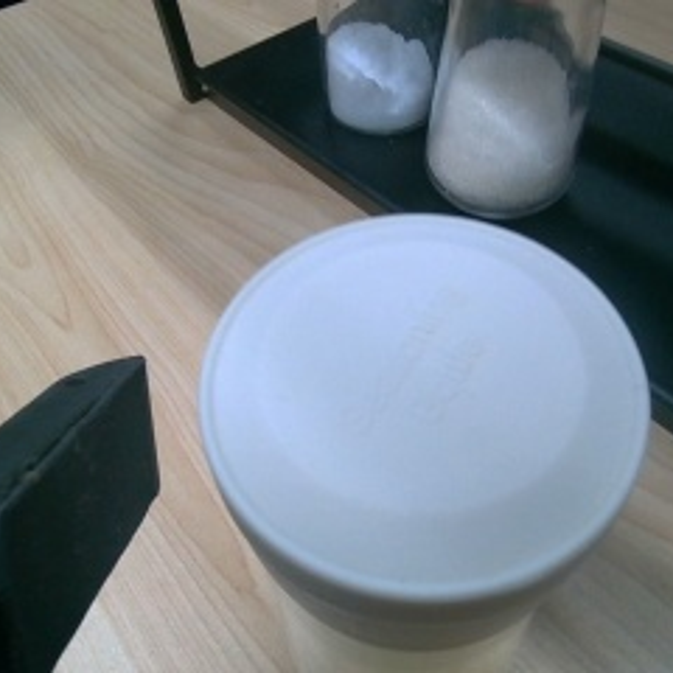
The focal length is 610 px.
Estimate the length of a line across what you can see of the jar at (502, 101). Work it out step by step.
Actual span ≈ 5.5 cm
Edges: (438, 90), (581, 116)
Apparent span = √((581 - 438)² + (116 - 90)²) = 145 px
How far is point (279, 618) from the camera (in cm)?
17.2
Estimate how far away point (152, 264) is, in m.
0.265
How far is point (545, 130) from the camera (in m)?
0.226
